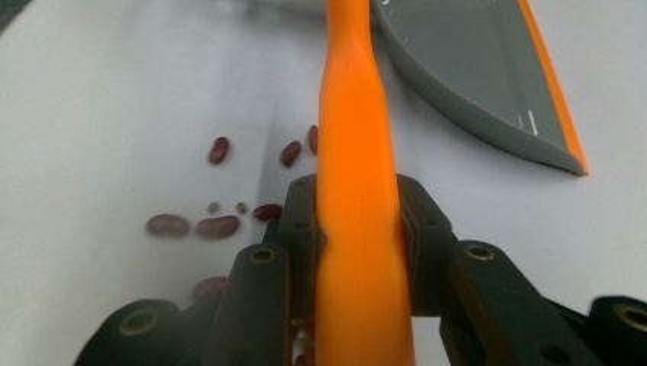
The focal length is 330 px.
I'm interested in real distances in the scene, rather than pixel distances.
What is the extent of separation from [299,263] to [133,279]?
0.088m

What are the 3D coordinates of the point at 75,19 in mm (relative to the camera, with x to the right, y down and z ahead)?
(-137, -90, 182)

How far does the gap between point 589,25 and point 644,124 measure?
0.362 feet

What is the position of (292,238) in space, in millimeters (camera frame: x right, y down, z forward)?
(-7, 13, 75)

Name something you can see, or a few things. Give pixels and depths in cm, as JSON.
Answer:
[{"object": "brush handle", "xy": [359, 153], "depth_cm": 8.4}]

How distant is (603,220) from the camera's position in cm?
18.8

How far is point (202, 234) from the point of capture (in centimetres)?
14.0

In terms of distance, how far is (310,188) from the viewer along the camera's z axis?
95 mm

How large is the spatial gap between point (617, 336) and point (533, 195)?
0.504 feet

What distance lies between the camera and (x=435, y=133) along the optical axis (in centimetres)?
19.5

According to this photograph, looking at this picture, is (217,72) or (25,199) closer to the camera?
(25,199)

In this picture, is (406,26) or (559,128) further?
(406,26)

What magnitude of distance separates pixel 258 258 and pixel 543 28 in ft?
1.045

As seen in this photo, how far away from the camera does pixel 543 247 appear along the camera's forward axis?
0.171 metres

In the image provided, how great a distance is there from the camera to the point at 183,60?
183mm

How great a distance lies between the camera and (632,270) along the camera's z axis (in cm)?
17.5

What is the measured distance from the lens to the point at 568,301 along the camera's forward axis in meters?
0.159

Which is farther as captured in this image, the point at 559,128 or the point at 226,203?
the point at 559,128
